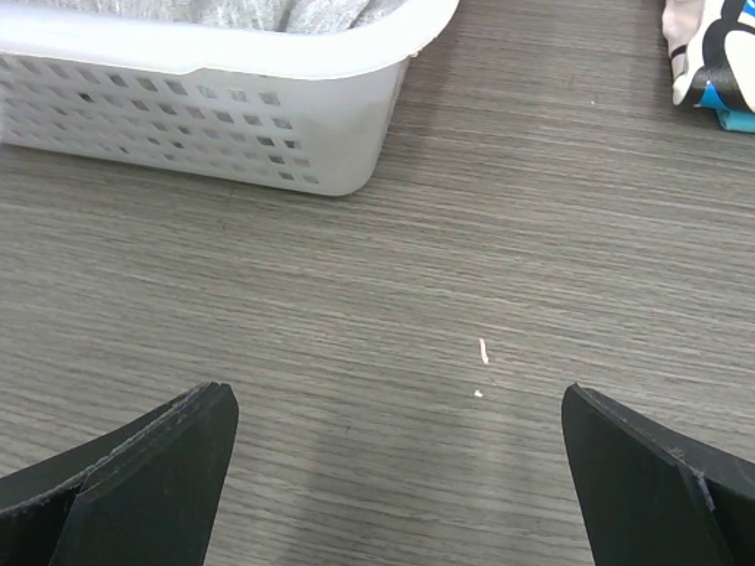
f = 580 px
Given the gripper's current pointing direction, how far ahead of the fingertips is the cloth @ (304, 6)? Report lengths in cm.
Around 12.0 cm.
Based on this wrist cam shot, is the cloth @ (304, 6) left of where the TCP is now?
Yes.
